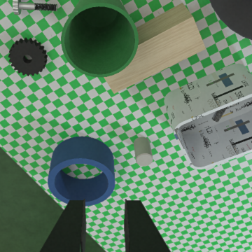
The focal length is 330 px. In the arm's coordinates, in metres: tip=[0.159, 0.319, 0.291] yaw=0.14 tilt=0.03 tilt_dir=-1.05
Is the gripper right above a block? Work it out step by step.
Block: at (160, 47)
Going straight down, the gripper lands at: (101, 11)
Error right in the picture ≈ 0.061 m
Error up in the picture ≈ -0.025 m
Picture right, in the arm's axes = (cos(yaw), sin(yaw)) = (cos(0.14), sin(0.14)) = (0.990, 0.140)
Picture up, in the arm's axes = (-sin(yaw), cos(yaw)) = (-0.140, 0.990)
Move = error right × picture right + error up × picture up = 0.061 × (0.990, 0.140) + (-0.025) × (-0.140, 0.990) = (0.064, -0.016) m
New position = tip + move = (0.159, 0.319) + (0.064, -0.016) = (0.223, 0.303) m
Length of the move = √(0.064² + (-0.016)²) = 0.066 m
Lined up (within 0.02 m)? 0.066 ≥ 0.02, so no
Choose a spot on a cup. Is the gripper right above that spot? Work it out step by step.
Cup: at (99, 38)
Going straight down, the gripper lands at: (101, 11)
Error right in the picture ≈ -0.002 m
Error up in the picture ≈ -0.021 m
Picture right, in the arm's axes = (cos(yaw), sin(yaw)) = (cos(0.14), sin(0.14)) = (0.990, 0.140)
Picture up, in the arm's axes = (-sin(yaw), cos(yaw)) = (-0.140, 0.990)
Move = error right × picture right + error up × picture up = -0.002 × (0.990, 0.140) + (-0.021) × (-0.140, 0.990) = (0.001, -0.021) m
New position = tip + move = (0.159, 0.319) + (0.001, -0.021) = (0.160, 0.298) m
Length of the move = √(0.001² + (-0.021)²) = 0.021 m
Lined up (within 0.02 m)? 0.021 ≥ 0.02, so no
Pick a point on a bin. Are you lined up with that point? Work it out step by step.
Bin: at (233, 125)
Going straight down, the gripper lands at: (101, 11)
Error right in the picture ≈ 0.174 m
Error up in the picture ≈ -0.149 m
Picture right, in the arm's axes = (cos(yaw), sin(yaw)) = (cos(0.14), sin(0.14)) = (0.990, 0.140)
Picture up, in the arm's axes = (-sin(yaw), cos(yaw)) = (-0.140, 0.990)
Move = error right × picture right + error up × picture up = 0.174 × (0.990, 0.140) + (-0.149) × (-0.140, 0.990) = (0.193, -0.123) m
New position = tip + move = (0.159, 0.319) + (0.193, -0.123) = (0.352, 0.196) m
Length of the move = √(0.193² + (-0.123)²) = 0.229 m
Lined up (within 0.02 m)? 0.229 ≥ 0.02, so no
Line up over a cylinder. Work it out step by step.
Cylinder: at (143, 151)
Going straight down, the gripper lands at: (101, 11)
Error right in the picture ≈ 0.055 m
Error up in the picture ≈ -0.179 m
Picture right, in the arm's axes = (cos(yaw), sin(yaw)) = (cos(0.14), sin(0.14)) = (0.990, 0.140)
Picture up, in the arm's axes = (-sin(yaw), cos(yaw)) = (-0.140, 0.990)
Move = error right × picture right + error up × picture up = 0.055 × (0.990, 0.140) + (-0.179) × (-0.140, 0.990) = (0.080, -0.170) m
New position = tip + move = (0.159, 0.319) + (0.080, -0.170) = (0.239, 0.149) m
Length of the move = √(0.080² + (-0.170)²) = 0.188 m
Lined up before moving (within 0.02 m)? 0.188 ≥ 0.02, so no
